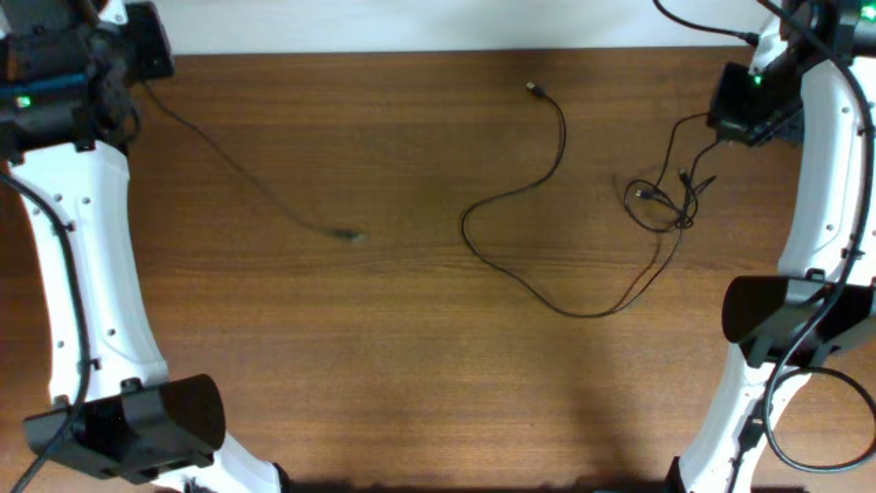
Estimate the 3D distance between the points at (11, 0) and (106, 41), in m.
0.09
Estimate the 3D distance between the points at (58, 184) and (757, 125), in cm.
65.4
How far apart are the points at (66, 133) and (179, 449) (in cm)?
24.5
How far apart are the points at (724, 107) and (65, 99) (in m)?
0.62
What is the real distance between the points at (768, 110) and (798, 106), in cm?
3.1
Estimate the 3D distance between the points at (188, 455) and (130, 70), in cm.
33.7
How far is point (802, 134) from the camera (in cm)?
66.9
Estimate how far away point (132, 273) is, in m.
0.46
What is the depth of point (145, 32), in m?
0.59
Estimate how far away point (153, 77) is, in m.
0.61
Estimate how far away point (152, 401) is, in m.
0.41
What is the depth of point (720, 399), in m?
0.63
